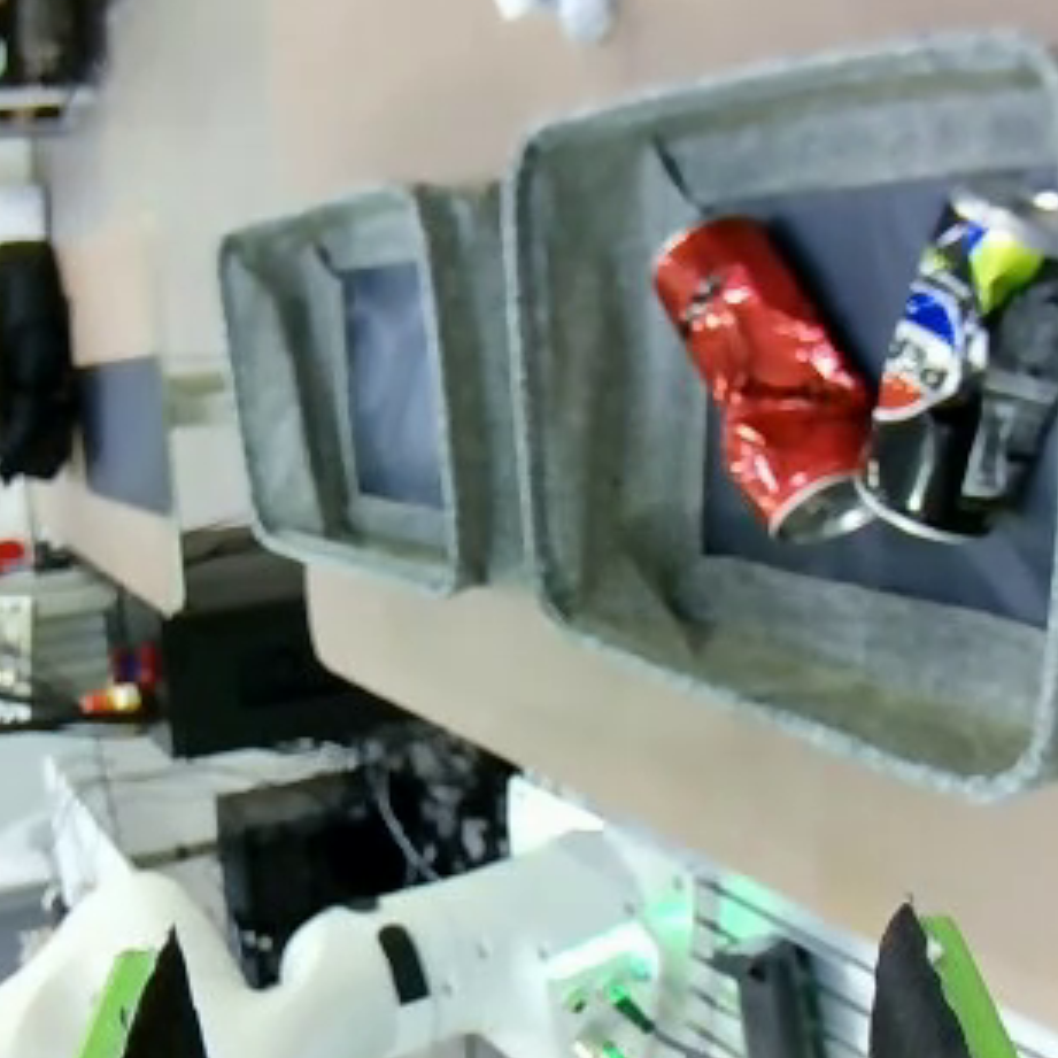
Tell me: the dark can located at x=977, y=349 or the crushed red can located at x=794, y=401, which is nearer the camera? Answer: Comparing the dark can located at x=977, y=349 and the crushed red can located at x=794, y=401, the smaller distance from the camera belongs to the dark can.
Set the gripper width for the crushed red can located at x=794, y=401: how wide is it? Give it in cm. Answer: A grasp on the crushed red can located at x=794, y=401 requires a jaw opening of about 5.0 cm.
